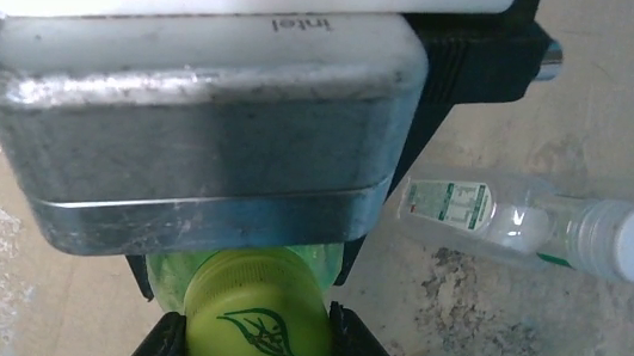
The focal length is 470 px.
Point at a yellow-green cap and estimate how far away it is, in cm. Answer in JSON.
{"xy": [257, 314], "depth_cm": 8.4}
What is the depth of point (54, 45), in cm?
4.0
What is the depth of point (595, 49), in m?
0.433
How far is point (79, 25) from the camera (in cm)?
4.1
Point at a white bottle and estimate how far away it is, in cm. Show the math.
Position in the image: (504, 216)
Edges: (513, 264), (528, 175)
Size in the image = sqrt((528 - 513)**2 + (264 - 175)**2) = 90 px
True size ~ 5.5 cm
Distance = focal length * true size / size in the image = 470 * 5.5 / 90 = 28.7 cm
